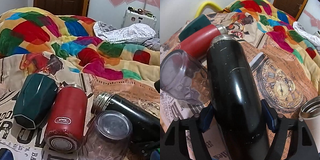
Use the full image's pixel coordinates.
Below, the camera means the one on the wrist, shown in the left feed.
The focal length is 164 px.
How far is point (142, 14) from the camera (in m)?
1.56
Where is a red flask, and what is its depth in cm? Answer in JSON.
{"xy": [67, 118], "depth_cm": 24.3}
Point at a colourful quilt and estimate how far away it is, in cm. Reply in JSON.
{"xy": [71, 38], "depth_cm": 85.0}
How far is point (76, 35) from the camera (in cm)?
90.9
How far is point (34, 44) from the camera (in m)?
0.61
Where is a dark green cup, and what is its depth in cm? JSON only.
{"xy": [33, 102], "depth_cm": 26.6}
